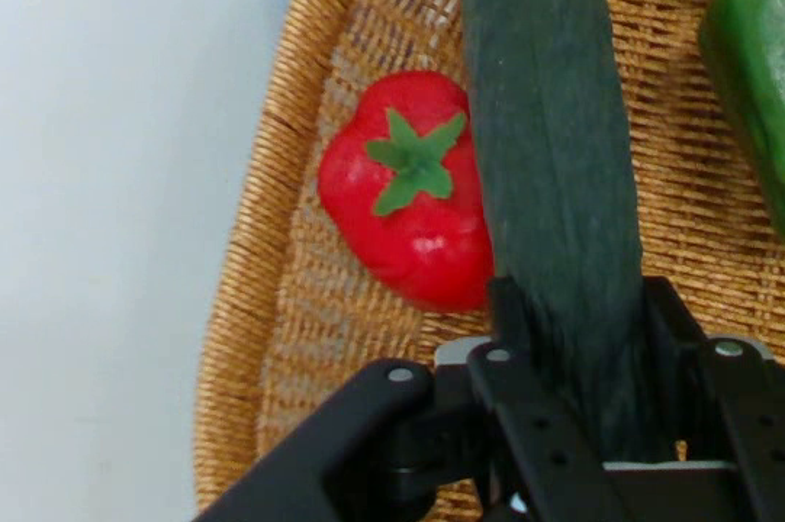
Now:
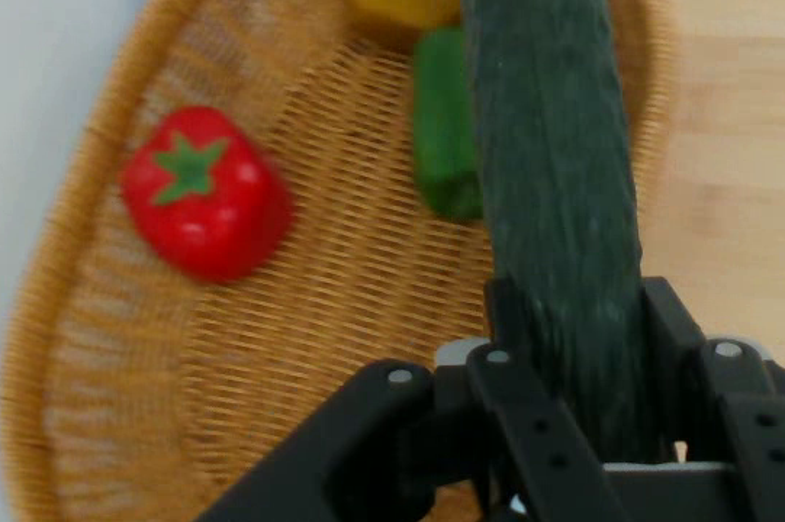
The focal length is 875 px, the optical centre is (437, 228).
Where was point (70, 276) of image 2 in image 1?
[268, 311]
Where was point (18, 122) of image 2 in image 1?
[156, 111]
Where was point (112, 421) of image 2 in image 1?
hidden
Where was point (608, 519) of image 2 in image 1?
on the gripper
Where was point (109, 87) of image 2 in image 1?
[288, 57]
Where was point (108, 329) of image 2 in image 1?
[314, 376]
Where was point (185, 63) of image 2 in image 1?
[375, 13]
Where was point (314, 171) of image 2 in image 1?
hidden
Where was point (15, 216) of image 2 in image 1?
[168, 228]
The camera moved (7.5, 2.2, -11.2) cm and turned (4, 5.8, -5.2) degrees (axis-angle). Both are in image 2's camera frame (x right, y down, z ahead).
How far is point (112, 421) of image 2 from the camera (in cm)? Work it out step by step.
In image 1: hidden, so can't triangulate
Depth ≈ 41.3 cm
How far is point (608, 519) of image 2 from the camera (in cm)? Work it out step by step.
In image 1: it moves with the camera, so can't triangulate
Depth ≈ 9.8 cm
